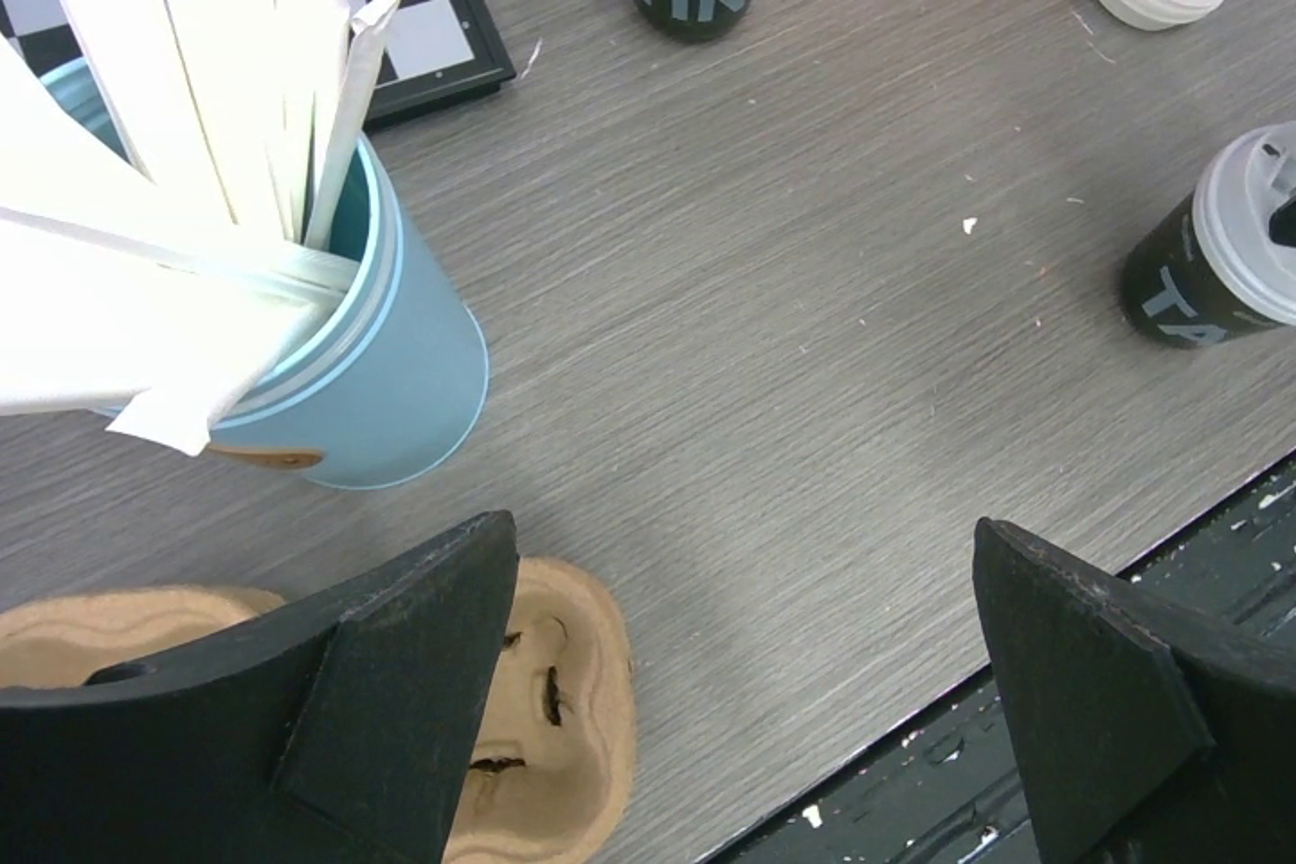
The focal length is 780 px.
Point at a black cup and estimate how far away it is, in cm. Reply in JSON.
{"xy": [1183, 306], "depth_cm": 36.3}
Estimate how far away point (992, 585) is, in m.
0.136
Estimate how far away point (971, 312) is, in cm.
40.2
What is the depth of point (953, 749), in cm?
35.8
